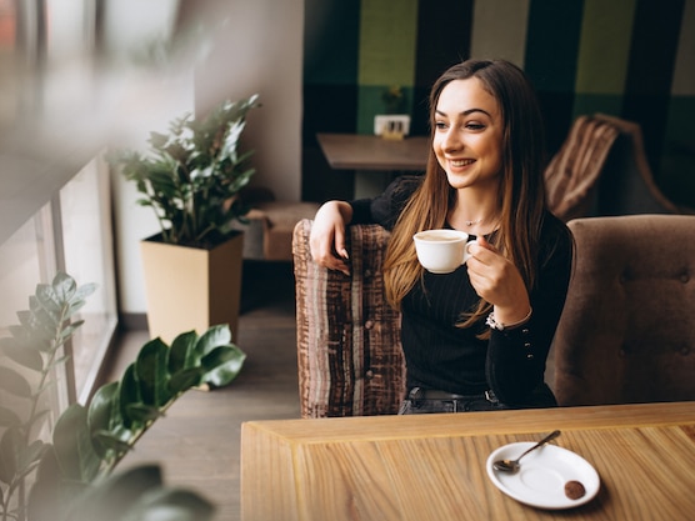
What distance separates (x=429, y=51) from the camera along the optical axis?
4.32 metres

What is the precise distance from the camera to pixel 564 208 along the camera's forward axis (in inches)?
139

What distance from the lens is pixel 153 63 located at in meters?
2.80

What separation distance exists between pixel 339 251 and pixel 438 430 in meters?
0.47

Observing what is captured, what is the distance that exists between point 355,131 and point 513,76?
306 centimetres

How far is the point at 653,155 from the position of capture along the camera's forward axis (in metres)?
4.60

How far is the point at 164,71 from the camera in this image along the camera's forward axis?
2.93 meters

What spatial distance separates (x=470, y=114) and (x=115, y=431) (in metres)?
0.95

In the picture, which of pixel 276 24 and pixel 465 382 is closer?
pixel 465 382

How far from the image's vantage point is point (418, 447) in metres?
1.13

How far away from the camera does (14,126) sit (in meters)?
1.80

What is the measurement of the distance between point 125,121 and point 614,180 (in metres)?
2.45

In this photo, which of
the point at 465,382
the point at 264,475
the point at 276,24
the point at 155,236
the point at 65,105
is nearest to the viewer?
the point at 264,475

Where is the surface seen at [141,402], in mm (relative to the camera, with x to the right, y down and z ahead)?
(-193, 133, 677)

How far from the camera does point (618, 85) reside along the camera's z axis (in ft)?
14.6

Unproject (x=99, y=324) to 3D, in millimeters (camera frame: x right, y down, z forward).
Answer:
(-1040, 267, 3029)

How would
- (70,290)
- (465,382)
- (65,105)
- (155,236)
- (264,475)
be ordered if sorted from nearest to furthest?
(70,290)
(264,475)
(465,382)
(65,105)
(155,236)

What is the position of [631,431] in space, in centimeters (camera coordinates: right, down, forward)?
(47, 28, 120)

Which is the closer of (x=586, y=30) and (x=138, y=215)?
(x=138, y=215)

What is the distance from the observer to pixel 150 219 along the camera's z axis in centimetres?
322

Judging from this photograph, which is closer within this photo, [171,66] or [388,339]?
[388,339]

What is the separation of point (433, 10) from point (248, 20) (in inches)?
43.0

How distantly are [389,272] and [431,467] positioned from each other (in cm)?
53
